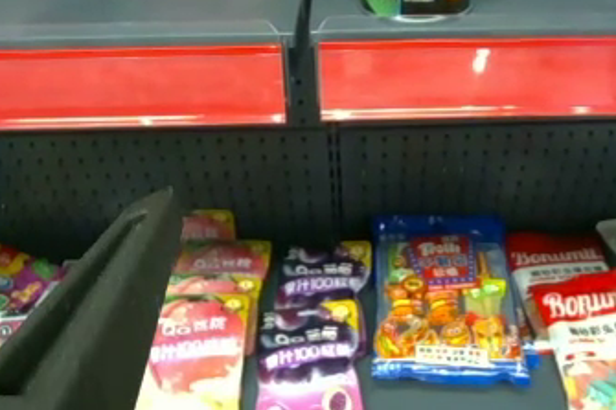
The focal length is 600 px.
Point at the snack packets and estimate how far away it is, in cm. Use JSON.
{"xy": [440, 298], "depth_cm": 66.2}
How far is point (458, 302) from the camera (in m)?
0.66
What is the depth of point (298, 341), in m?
0.65
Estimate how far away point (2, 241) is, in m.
0.76
